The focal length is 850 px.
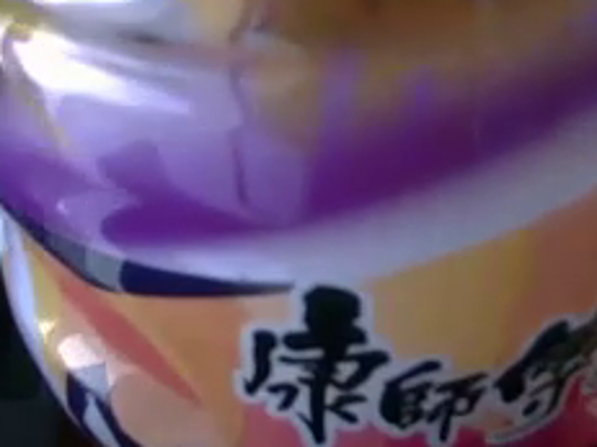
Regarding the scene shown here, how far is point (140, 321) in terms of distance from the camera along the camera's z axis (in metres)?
0.06

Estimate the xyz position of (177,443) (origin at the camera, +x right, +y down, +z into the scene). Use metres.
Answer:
(-0.010, 0.018, 0.070)

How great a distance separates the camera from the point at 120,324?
6.4 cm

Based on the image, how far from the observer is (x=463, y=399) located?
65mm

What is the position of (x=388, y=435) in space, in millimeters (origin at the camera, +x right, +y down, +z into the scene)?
(7, 16, 66)

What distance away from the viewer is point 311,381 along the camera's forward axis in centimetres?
6.3

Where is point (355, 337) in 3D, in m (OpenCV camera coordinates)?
(0.004, 0.008, 0.061)

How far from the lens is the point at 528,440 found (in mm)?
70

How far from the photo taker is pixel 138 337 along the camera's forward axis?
64 mm

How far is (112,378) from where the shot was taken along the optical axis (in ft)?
0.22

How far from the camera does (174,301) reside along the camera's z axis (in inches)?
2.40

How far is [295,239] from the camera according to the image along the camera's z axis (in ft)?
0.18
